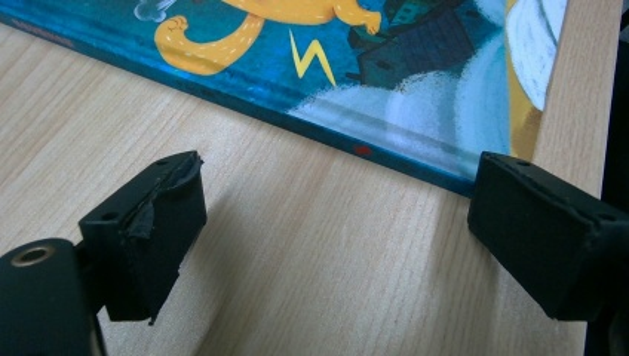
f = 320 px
I need to know which of the surface at (376, 70) and the surface at (134, 301) is farther from the camera.
The surface at (376, 70).

What's the distance from my viewpoint to the surface at (178, 64)?
Approx. 11.6 cm.

How far apart, point to point, are the surface at (521, 289) and the surface at (107, 335)?
Approx. 11.6 cm.

the camera and the surface at (352, 260) less than 22 cm apart?
Yep.

Kindly provide the distance between the surface at (376, 70) and the surface at (352, 260).
Approx. 6.6 cm.

